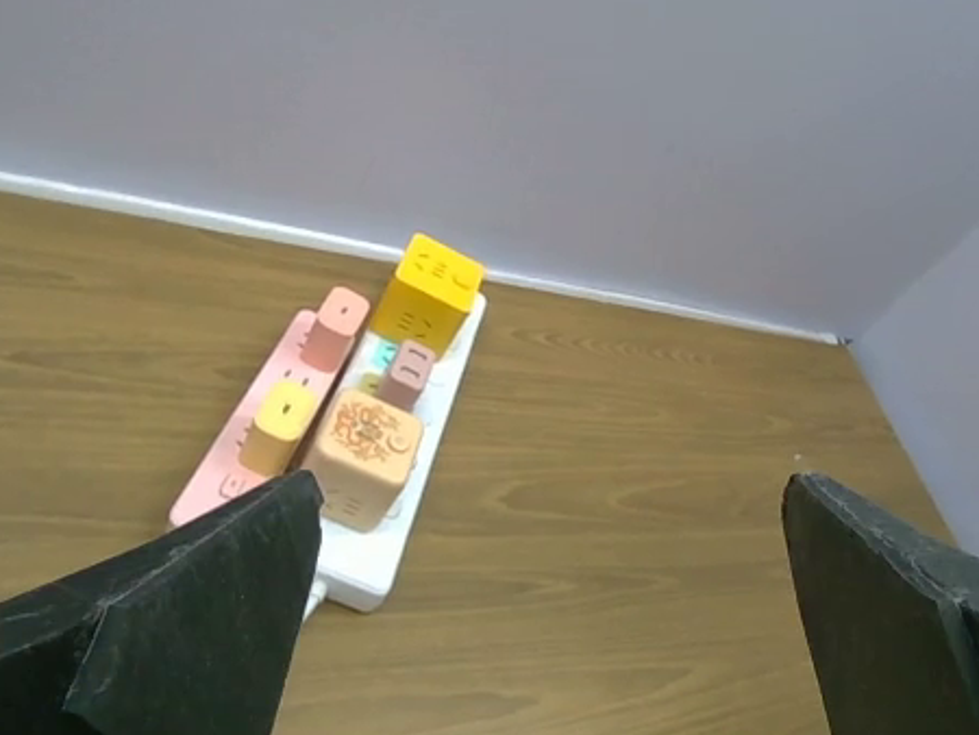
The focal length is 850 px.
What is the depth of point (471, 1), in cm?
58.2
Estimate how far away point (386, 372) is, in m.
0.56
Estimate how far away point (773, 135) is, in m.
0.77
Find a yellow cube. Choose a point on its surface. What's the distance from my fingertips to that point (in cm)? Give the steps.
Where the fingertips would meet: pixel (551, 487), depth ≈ 14.9 cm
Yellow cube: pixel (436, 283), depth ≈ 60.5 cm
Forward = object depth - fingertip depth = 60.5 - 14.9 = 45.6 cm
Right of the fingertips ≈ -10.0 cm
Down from the fingertips ≈ -9.5 cm
Total distance = √(forward² + right² + down²) = √(45.6² + (-10.0)² + (-9.5)²) = 47.6 cm
